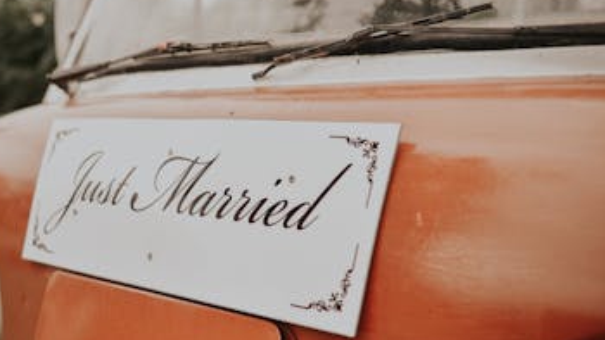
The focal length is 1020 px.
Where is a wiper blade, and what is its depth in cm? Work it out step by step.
Location: (367, 37)
Endpoints: (251, 75), (491, 4)
Size in pixels = sqrt((491 - 251)^2 + (75 - 4)^2) = 250 px
True size ≈ 36.8 cm
Depth = focal length * true size / size in pixels = 1020 * 36.8 / 250 = 150.1 cm
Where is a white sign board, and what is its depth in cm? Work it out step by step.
Location: (220, 211)
Endpoints: (37, 194), (375, 225)
Size in pixels = sqrt((375 - 37)^2 + (225 - 194)^2) = 339 px
True size ≈ 48.1 cm
Depth = focal length * true size / size in pixels = 1020 * 48.1 / 339 = 144.7 cm
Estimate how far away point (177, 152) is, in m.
1.525
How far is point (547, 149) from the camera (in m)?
1.247
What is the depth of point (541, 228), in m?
1.215
